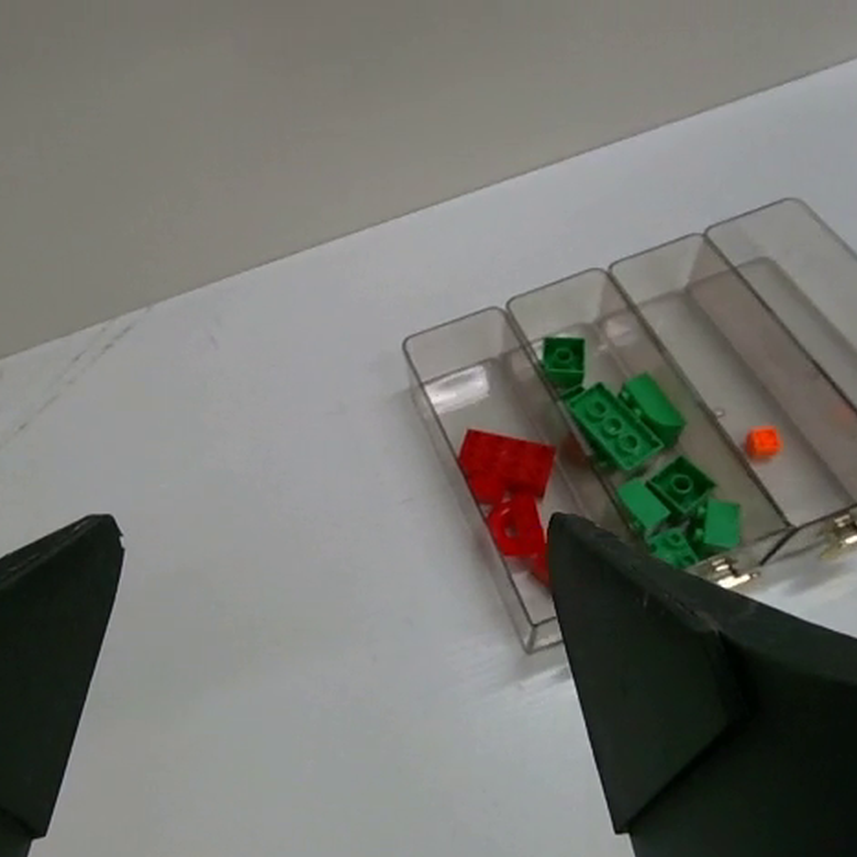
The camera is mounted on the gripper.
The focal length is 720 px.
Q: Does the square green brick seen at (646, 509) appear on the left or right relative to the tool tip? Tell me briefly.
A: The answer is right.
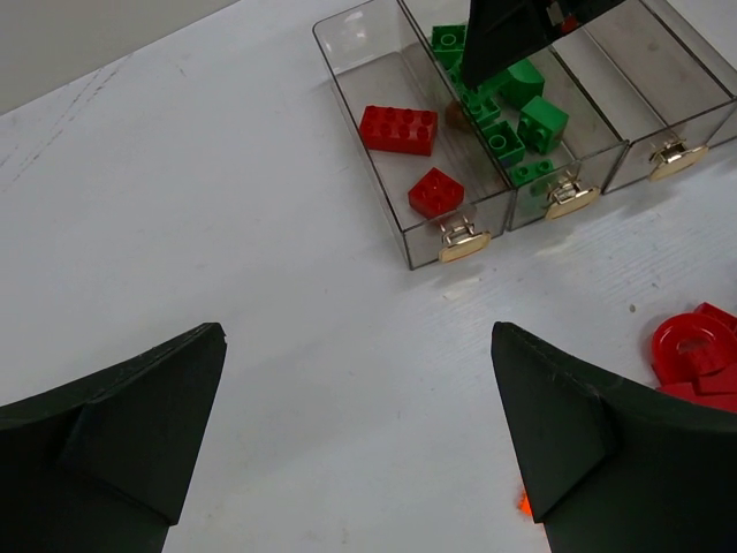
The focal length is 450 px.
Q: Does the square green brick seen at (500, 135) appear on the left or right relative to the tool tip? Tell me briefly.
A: The answer is right.
